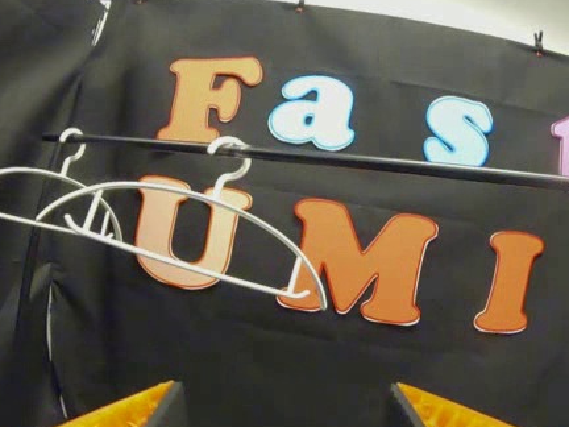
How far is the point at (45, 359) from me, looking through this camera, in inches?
41.5in
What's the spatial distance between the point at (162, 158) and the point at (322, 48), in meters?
0.545m
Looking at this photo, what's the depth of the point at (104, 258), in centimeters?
107.5cm
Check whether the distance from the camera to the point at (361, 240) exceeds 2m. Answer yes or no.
no
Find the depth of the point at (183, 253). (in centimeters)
100.8cm
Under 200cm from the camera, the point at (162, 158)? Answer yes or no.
yes
